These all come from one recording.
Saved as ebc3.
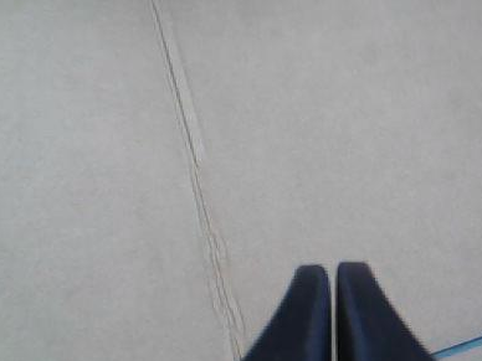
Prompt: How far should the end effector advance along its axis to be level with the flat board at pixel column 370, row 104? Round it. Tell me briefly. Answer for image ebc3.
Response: About 20 cm, forward only.

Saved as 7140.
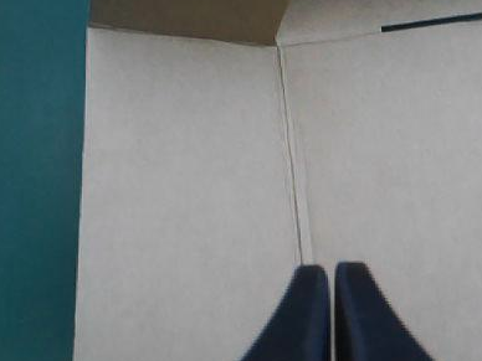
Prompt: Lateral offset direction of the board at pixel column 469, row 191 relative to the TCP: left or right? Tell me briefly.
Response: Right, no doubt.

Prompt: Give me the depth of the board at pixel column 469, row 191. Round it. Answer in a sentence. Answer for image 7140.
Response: The camera is 32 cm from the board at pixel column 469, row 191.

